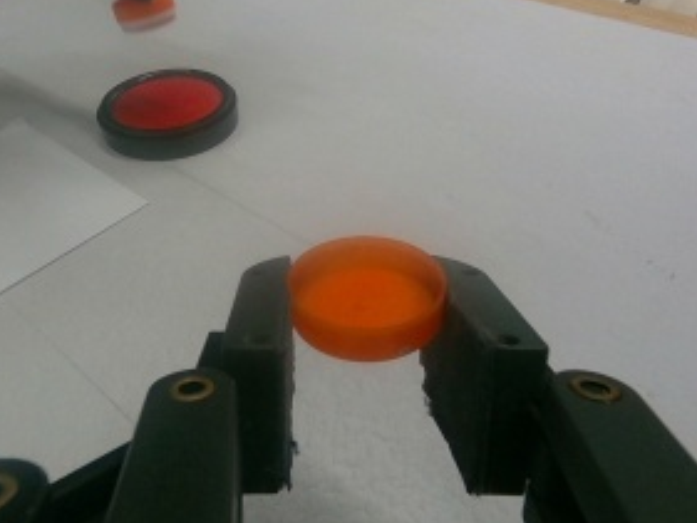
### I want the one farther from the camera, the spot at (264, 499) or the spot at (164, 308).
The spot at (164, 308).

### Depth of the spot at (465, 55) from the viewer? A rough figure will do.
About 332mm.

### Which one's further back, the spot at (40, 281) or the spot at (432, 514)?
The spot at (40, 281).

